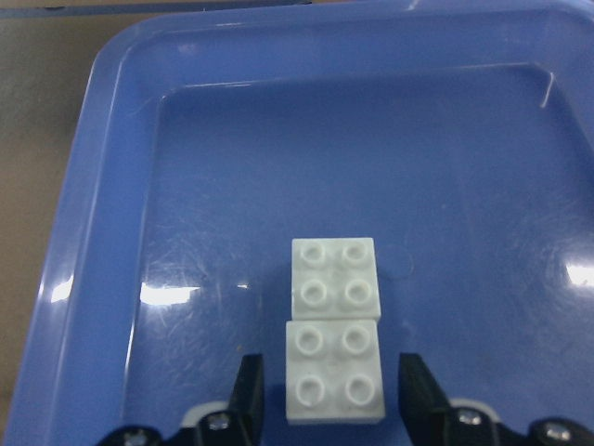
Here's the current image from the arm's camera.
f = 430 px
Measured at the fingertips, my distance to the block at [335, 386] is 1.9 centimeters.
